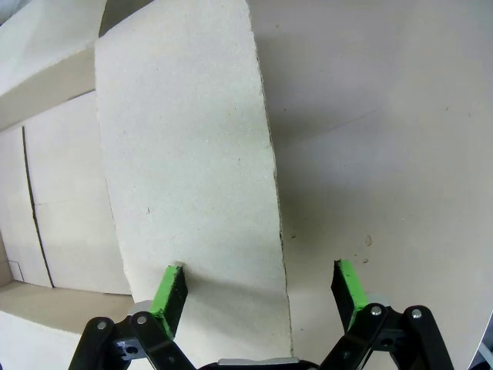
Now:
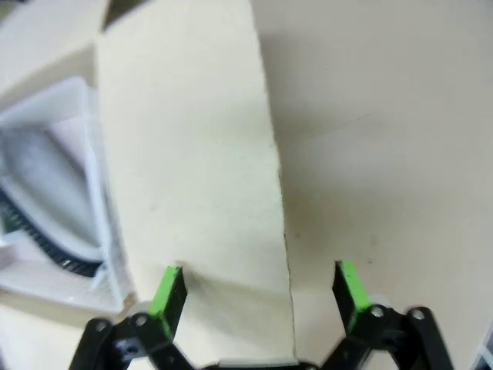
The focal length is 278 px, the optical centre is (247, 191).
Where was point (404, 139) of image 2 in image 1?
[400, 138]
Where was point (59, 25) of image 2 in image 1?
[56, 26]
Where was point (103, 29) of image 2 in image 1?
[101, 33]
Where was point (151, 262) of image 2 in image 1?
[148, 263]
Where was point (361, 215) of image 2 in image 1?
[358, 215]
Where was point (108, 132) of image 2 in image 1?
[105, 133]
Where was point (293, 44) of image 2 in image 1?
[289, 45]
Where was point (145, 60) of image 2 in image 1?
[141, 62]
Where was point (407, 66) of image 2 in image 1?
[402, 66]
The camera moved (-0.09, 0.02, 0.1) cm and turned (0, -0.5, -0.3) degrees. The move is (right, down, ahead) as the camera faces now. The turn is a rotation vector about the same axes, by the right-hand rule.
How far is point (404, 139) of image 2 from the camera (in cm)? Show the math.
Match in image 1: (400, 138)
Lens distortion: too large to triangulate
Depth: about 23.5 cm
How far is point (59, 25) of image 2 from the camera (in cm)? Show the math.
Match in image 1: (56, 26)
Lens distortion: too large to triangulate
Depth: about 17.6 cm
